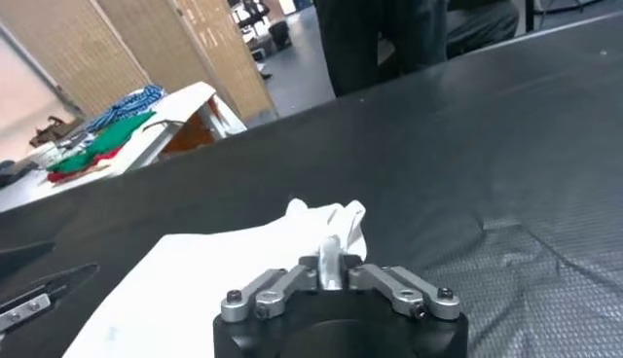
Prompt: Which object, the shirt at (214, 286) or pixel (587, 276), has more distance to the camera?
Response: shirt at (214, 286)

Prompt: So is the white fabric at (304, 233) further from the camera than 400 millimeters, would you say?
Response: No

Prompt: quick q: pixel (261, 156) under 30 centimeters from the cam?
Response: No

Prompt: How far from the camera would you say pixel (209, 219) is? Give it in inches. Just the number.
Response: 17.2

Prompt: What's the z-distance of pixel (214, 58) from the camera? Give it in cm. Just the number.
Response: 234.2

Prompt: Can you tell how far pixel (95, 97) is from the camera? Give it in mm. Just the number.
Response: 2196

